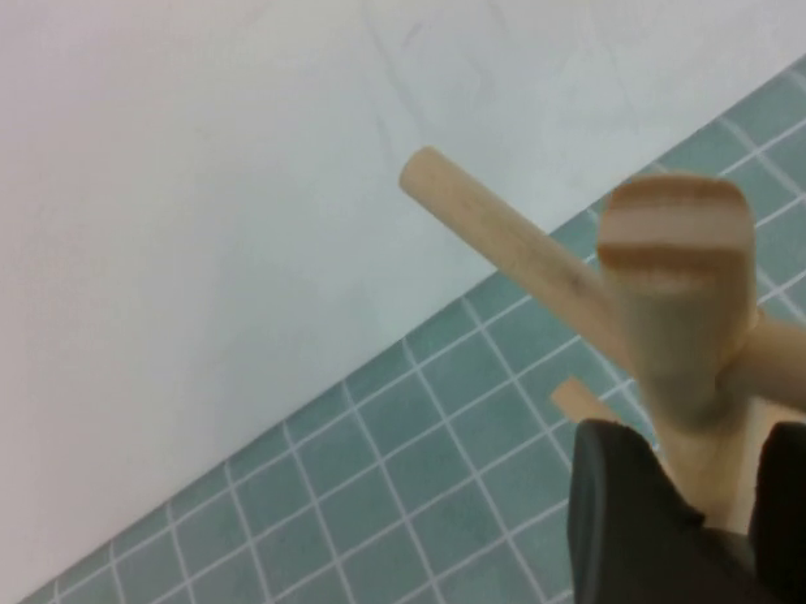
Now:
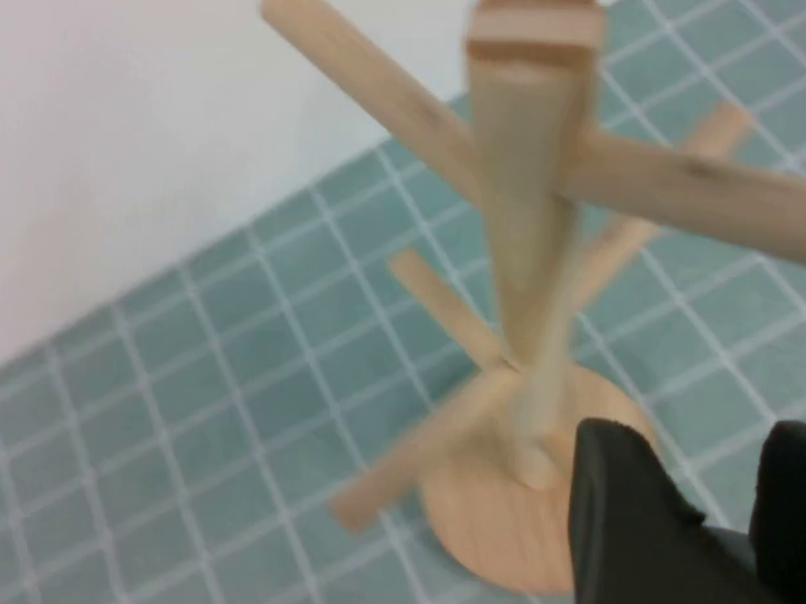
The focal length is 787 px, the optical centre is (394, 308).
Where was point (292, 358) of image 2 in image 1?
[456, 476]
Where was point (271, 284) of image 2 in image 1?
[430, 399]
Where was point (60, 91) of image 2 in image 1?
[230, 242]
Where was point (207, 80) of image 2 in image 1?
[361, 214]
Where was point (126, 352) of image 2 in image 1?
[296, 472]
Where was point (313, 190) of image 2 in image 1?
[463, 300]
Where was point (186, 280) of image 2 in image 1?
[348, 399]
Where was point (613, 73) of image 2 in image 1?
[777, 156]
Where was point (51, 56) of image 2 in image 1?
[221, 213]
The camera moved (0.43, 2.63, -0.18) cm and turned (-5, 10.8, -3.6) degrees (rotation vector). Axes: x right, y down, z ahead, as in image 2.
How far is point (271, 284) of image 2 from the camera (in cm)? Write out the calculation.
In image 1: (430, 399)
Lens distortion: small
Without the rotation = (430, 399) rotated by (5, -10.8, 3.6) degrees = (277, 328)
Parallax in y = 328 - 284 = 44 px
Pixels from centre = 328 - 308 = 20 px
Depth = (focal length * move down - pixels from centre * move ahead) / parallax = (787 * 2.63 - 20 * (-0.18)) / 44 = (2069.81 - (-3.6)) / 44 = 2073.41 / 44 = 47.1 cm
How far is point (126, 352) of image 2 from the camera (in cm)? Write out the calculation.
In image 1: (296, 472)
Lens distortion: small
Without the rotation = (296, 472) rotated by (5, -10.8, 3.6) degrees = (134, 395)
Parallax in y = 395 - 352 = 43 px
Pixels from centre = 395 - 308 = 87 px
Depth = (focal length * move down - pixels from centre * move ahead) / parallax = (787 * 2.63 - 87 * (-0.18)) / 43 = (2069.81 - (-15.66)) / 43 = 2085.47 / 43 = 48.5 cm
